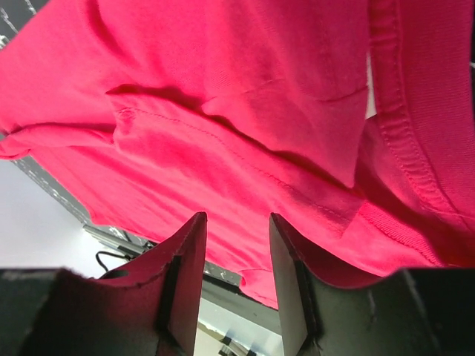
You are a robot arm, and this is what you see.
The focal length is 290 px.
How far are the gripper fingertips from the crimson cloth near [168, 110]? 7.4 centimeters
